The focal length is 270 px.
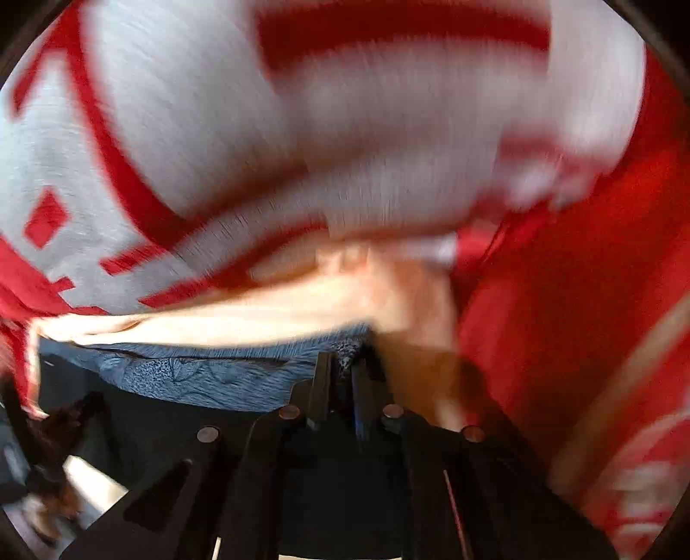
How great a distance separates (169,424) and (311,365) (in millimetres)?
130

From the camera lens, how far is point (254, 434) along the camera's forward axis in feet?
0.215

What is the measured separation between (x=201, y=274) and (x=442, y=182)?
11.6 cm

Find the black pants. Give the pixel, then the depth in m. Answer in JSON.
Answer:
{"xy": [151, 421], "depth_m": 0.157}

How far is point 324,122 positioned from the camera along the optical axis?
63 mm

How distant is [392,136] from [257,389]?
0.140 m

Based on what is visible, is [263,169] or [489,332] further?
[489,332]

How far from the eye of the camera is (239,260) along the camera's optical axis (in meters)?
0.119

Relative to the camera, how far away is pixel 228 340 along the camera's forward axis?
6.22 inches

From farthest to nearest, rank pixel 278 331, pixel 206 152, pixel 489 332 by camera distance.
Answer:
pixel 278 331 > pixel 489 332 > pixel 206 152

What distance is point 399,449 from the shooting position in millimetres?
65

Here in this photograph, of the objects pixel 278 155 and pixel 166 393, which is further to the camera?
pixel 166 393

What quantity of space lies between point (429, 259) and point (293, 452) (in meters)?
0.103

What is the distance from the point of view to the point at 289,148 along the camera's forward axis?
2.76 inches

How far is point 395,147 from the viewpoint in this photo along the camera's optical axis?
0.073m

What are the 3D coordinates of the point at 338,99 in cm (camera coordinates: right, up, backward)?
(0.0, 5.1, -5.6)

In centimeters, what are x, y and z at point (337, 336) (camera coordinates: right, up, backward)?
(0.0, -2.3, -14.1)

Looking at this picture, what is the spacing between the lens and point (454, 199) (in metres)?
0.092
